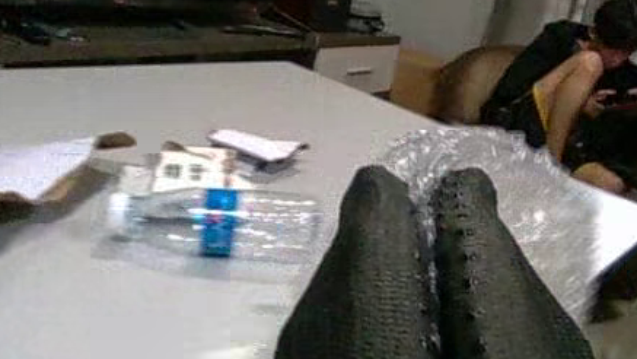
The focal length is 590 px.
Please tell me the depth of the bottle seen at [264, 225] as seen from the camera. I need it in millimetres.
441 millimetres
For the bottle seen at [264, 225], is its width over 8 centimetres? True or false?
false
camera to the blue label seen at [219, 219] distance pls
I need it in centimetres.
42.2 centimetres
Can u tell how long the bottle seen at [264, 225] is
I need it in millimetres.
152 millimetres
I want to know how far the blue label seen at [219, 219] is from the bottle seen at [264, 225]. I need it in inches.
1.4 inches
